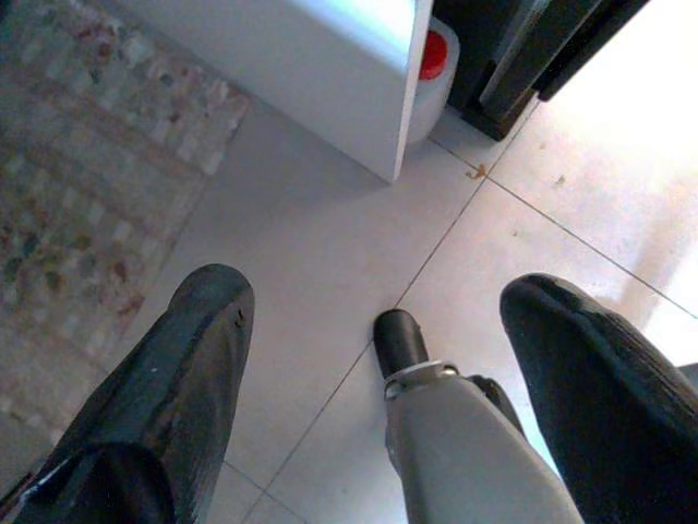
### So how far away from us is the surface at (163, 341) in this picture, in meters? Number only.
0.069

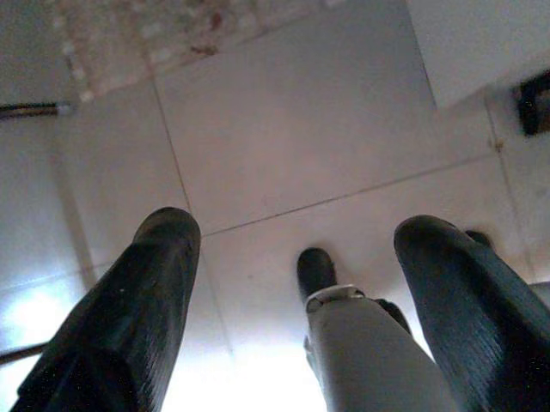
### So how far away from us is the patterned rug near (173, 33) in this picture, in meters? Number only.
0.643

